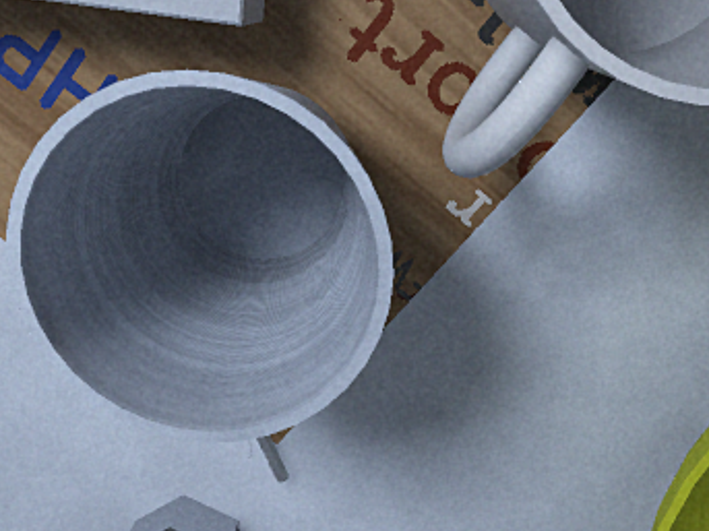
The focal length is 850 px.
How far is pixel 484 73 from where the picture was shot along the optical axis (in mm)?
232

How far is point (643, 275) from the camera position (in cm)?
27.5

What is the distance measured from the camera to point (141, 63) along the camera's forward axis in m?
0.261

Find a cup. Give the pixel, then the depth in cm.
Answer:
(201, 255), 26.2 cm

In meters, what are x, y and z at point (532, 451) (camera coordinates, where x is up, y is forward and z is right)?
(-0.065, 0.296, 0.062)

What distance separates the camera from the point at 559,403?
11.42 inches

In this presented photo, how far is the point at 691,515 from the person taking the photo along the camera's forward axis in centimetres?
28.1

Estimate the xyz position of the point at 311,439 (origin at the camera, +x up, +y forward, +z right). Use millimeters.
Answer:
(-61, 298, -15)

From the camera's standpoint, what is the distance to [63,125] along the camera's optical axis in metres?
0.171

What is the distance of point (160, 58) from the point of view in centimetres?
26.1

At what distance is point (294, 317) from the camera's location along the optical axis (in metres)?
0.232
